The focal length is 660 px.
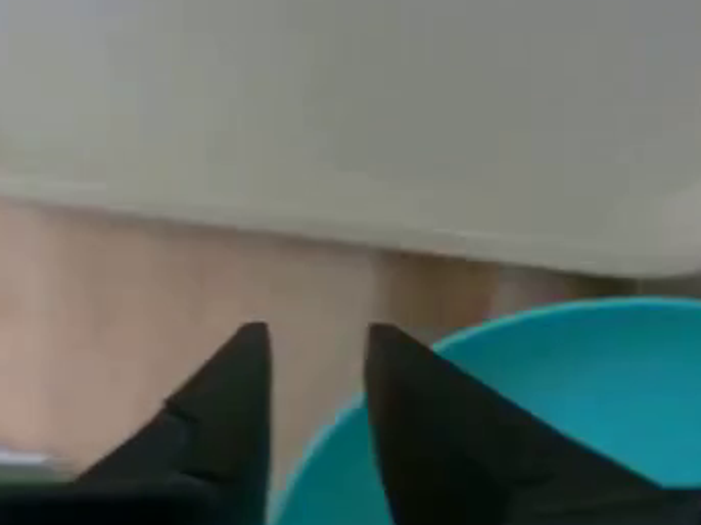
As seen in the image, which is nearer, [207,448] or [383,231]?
[207,448]

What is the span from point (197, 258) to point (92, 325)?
53 mm

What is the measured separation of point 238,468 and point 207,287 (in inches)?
7.33

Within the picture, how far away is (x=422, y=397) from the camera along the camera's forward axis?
8.0 cm

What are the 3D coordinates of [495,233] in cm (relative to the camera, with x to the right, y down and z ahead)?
(4.7, -1.0, 22.7)

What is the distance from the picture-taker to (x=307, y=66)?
0.227 metres

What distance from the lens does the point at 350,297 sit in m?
0.241

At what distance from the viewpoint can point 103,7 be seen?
0.230m

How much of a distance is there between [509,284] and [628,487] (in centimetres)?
17.5

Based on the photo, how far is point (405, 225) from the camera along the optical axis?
0.235m

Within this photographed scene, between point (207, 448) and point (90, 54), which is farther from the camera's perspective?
point (90, 54)

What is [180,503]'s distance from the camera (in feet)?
0.151

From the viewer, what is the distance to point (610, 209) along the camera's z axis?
226mm

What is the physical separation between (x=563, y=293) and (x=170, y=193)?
0.469ft

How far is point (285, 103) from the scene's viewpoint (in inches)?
9.06

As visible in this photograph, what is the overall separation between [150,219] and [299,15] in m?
0.092

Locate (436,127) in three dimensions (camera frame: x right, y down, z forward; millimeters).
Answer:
(28, -45, 226)

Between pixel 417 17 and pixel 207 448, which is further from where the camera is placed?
pixel 417 17

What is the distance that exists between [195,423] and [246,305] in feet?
0.578

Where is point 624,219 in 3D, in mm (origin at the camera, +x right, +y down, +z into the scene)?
(88, -14, 226)

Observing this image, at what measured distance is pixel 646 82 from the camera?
0.712 feet
